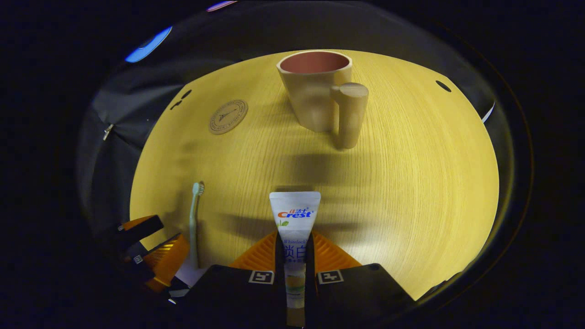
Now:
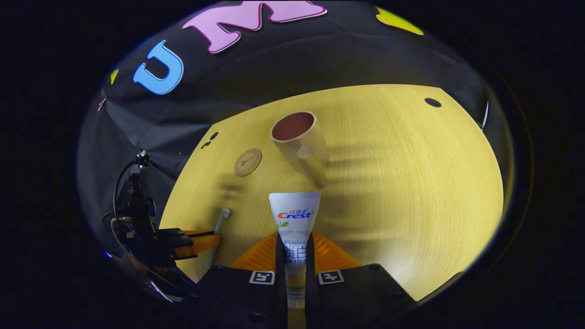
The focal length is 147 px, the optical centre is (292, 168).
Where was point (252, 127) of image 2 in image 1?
[234, 79]
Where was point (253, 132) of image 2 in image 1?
[235, 85]
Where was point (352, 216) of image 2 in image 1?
[381, 187]
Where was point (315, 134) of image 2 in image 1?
[348, 76]
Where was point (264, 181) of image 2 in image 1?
[253, 139]
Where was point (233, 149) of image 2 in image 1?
[209, 104]
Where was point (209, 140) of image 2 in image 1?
[180, 99]
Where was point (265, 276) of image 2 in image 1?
on the gripper
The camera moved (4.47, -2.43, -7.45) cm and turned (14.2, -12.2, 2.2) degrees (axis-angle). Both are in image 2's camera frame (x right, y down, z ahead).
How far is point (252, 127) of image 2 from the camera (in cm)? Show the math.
Match in image 1: (234, 79)
Lens distortion: too large to triangulate
Depth ≈ 47.9 cm
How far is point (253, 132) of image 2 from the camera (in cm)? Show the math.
Match in image 1: (235, 85)
Lens distortion: too large to triangulate
Depth ≈ 45.3 cm
